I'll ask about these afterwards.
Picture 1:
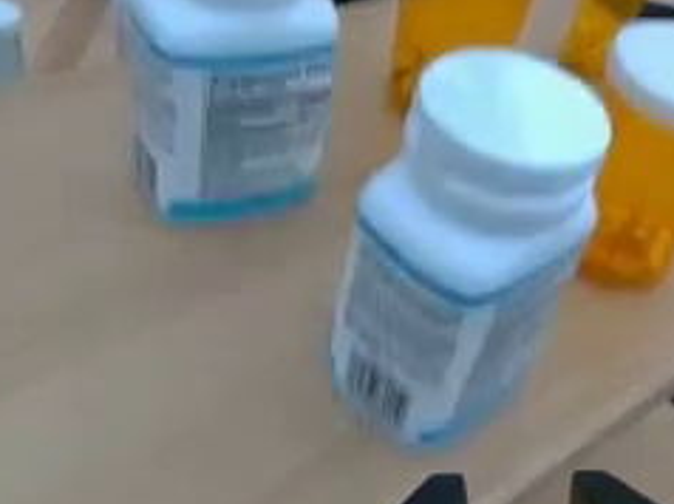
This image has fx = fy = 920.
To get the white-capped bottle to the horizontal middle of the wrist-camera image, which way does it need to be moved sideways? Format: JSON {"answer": "left"}
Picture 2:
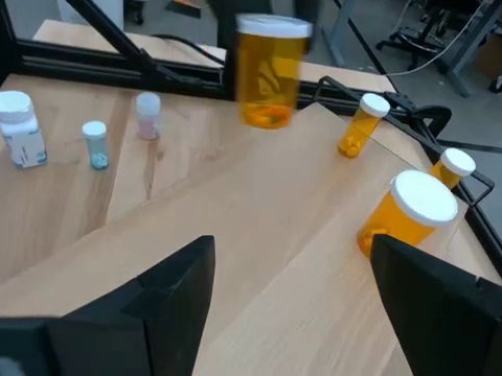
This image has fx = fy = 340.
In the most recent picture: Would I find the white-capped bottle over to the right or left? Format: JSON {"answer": "left"}
